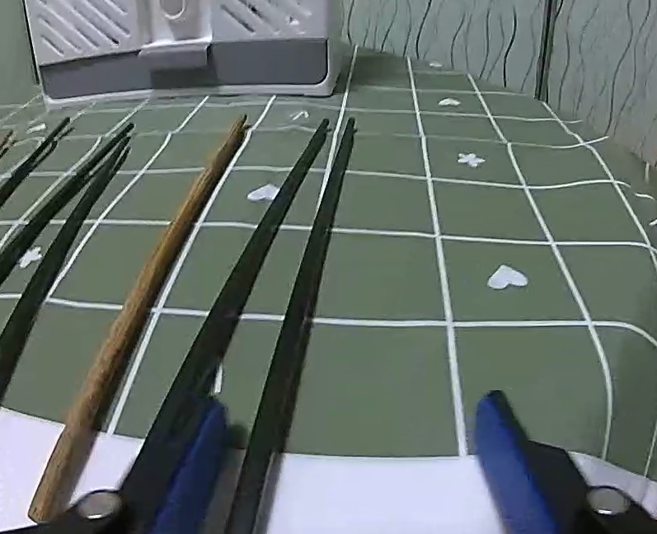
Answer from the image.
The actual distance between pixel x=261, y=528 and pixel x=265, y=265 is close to 0.100 m.
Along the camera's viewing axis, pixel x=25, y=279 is 0.179 m out.
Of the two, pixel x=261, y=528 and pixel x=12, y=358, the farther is pixel x=12, y=358.
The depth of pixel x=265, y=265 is 0.185 m.
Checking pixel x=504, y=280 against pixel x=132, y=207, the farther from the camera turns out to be pixel x=132, y=207.
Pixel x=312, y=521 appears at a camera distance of 0.107 m.
